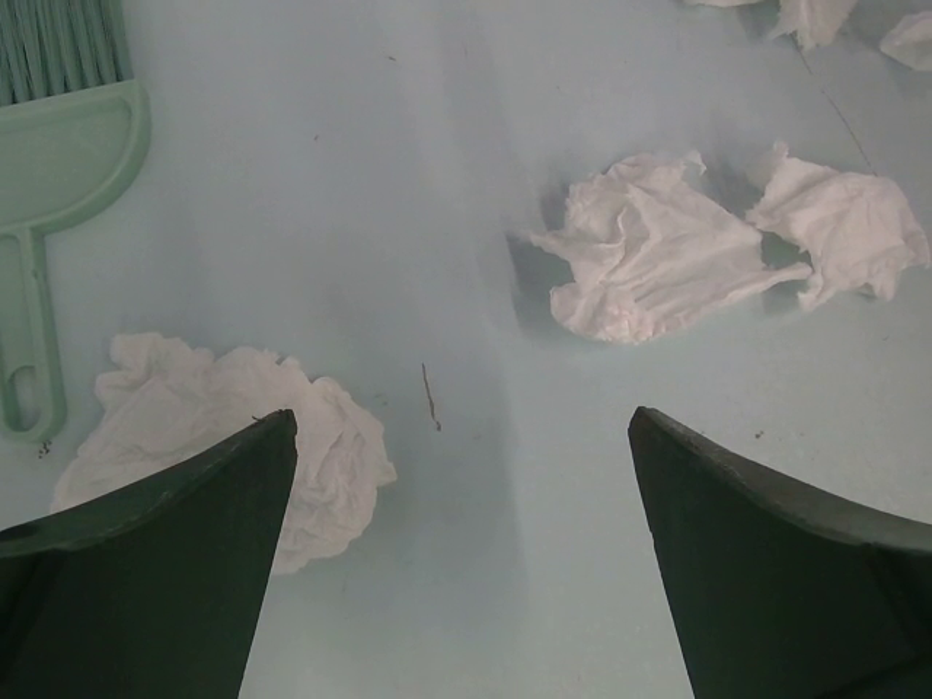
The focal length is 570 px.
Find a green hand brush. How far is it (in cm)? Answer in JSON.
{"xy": [73, 102], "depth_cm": 21.9}
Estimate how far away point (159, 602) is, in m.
0.08
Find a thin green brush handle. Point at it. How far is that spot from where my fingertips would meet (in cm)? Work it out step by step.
Where the fingertips would meet: at (463, 421), depth ≈ 14.9 cm
Thin green brush handle: at (26, 324), depth ≈ 20.5 cm
Ahead = object depth - fingertip depth = 20.5 - 14.9 = 5.6 cm
Right of the fingertips ≈ -16.0 cm
Down from the fingertips ≈ -2.9 cm
Total distance = √(ahead² + right² + down²) = √(5.6² + (-16.0)² + (-2.9)²) = 17.2 cm
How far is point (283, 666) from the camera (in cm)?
18.6
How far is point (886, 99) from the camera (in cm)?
24.1
